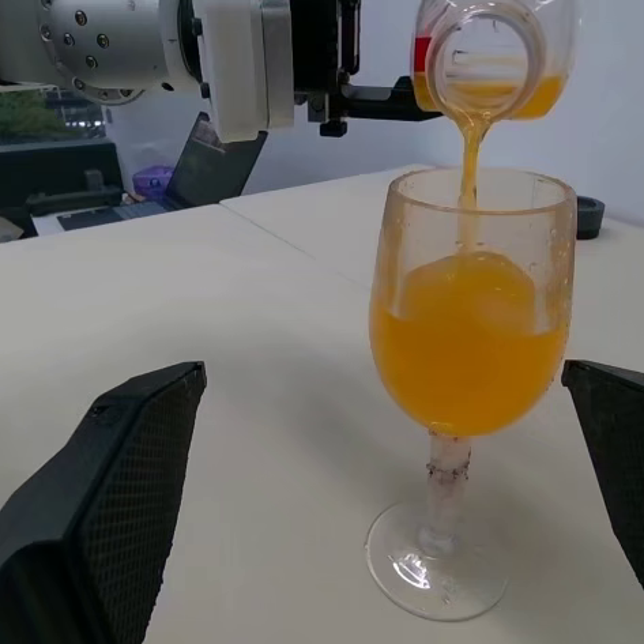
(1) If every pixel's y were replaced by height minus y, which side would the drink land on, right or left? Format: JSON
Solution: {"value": "right"}
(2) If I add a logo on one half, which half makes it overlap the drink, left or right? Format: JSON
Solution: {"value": "right"}
